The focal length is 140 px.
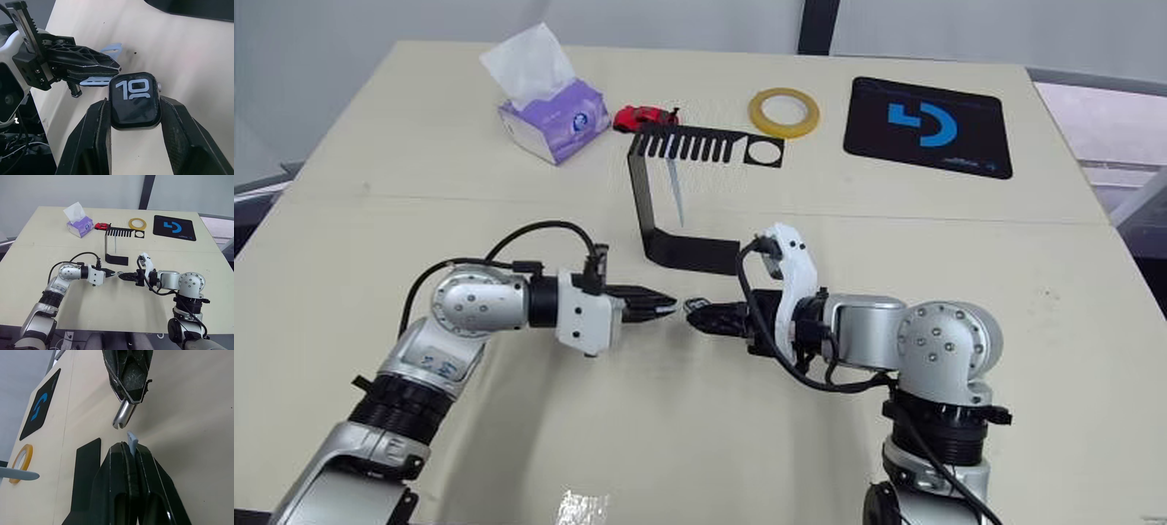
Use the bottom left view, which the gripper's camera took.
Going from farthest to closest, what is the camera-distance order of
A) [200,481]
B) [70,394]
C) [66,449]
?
[70,394]
[66,449]
[200,481]

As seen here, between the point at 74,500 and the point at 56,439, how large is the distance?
0.162m

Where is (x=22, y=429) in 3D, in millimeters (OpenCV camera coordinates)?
(-391, -32, 593)

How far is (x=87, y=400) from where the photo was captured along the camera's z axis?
11.23 inches

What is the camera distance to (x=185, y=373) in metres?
0.143

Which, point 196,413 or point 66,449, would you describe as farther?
point 66,449

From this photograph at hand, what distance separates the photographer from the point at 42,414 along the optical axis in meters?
0.461

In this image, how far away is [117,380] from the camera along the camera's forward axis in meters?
0.080

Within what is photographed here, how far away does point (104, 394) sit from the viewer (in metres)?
0.248

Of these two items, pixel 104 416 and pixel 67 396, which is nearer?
pixel 104 416

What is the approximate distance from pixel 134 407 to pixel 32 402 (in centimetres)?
66.4

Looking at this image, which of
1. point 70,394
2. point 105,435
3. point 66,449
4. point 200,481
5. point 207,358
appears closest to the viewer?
point 200,481

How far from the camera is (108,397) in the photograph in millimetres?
235

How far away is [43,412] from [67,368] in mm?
162

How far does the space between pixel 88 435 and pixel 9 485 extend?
38.0cm

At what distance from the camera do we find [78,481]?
20.5cm

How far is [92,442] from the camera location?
21.6cm

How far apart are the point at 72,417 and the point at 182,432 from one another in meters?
0.239

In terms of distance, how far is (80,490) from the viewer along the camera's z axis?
19.5 cm

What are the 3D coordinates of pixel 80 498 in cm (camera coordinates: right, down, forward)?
(-4.7, 7.9, 18.8)

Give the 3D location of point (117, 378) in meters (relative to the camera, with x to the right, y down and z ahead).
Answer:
(0.001, -0.033, 0.079)

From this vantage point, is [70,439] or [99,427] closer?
[99,427]

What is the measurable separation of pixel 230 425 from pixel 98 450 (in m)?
0.146
